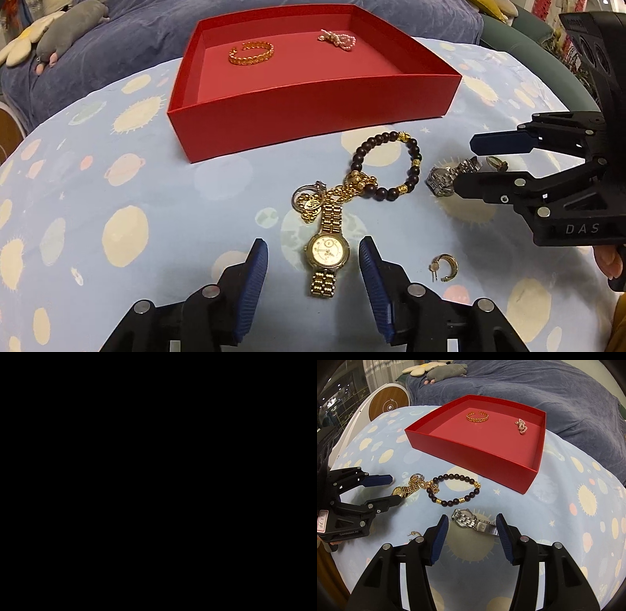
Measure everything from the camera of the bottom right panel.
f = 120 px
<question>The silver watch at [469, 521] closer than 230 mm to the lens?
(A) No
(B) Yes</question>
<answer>(B) Yes</answer>
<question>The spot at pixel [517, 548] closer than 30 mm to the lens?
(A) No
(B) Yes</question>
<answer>(A) No</answer>
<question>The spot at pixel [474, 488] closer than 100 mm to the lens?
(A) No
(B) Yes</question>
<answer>(A) No</answer>
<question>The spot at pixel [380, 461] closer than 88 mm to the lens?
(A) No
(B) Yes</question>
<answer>(A) No</answer>
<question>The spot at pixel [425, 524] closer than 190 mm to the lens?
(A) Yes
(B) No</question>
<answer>(A) Yes</answer>
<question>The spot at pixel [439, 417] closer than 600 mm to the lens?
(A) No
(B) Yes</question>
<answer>(B) Yes</answer>
